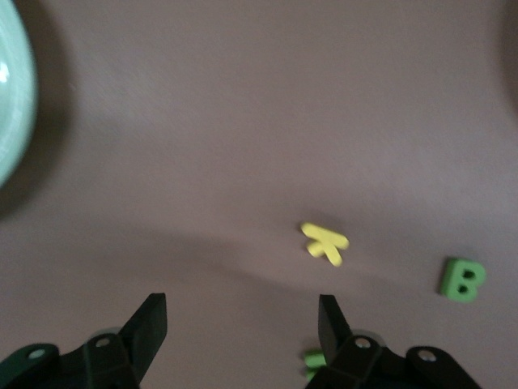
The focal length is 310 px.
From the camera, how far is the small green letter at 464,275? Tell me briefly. About 9.3 in from the camera.
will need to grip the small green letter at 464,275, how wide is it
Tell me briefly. Best guess: 1.0 in.
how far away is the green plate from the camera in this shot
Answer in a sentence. I'd say 7.3 in.
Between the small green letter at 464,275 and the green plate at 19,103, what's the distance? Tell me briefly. roughly 12.8 in
